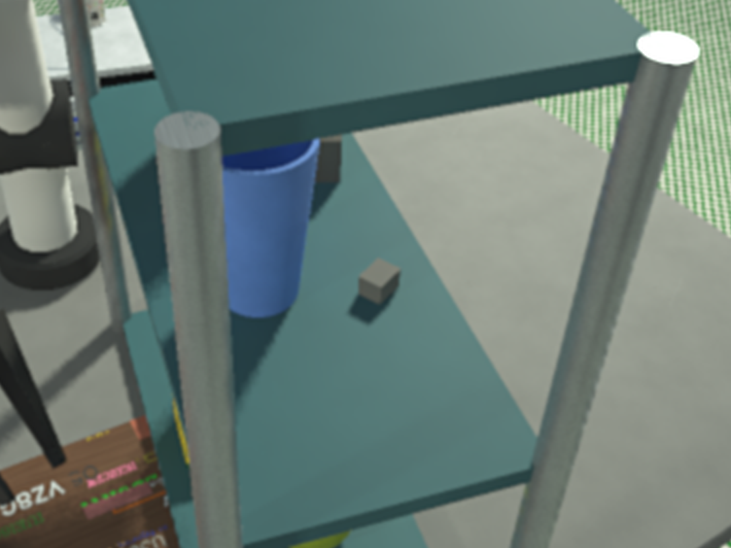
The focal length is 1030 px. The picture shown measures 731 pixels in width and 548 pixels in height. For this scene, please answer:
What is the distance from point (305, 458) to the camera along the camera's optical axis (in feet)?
1.76

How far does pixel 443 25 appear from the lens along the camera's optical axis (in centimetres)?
38.5

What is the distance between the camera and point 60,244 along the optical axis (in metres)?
0.98

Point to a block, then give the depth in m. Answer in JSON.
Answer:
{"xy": [379, 281], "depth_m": 0.619}

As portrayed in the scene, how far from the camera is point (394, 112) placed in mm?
354

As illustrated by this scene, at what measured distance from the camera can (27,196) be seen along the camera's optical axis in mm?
928

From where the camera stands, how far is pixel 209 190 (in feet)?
1.10

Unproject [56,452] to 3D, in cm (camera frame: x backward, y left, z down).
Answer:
(-70.8, 21.5, 12.4)

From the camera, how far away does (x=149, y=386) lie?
0.89m

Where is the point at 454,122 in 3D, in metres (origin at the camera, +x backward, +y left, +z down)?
(-1.227, -0.104, -0.179)

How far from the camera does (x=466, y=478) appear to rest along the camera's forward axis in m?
0.53
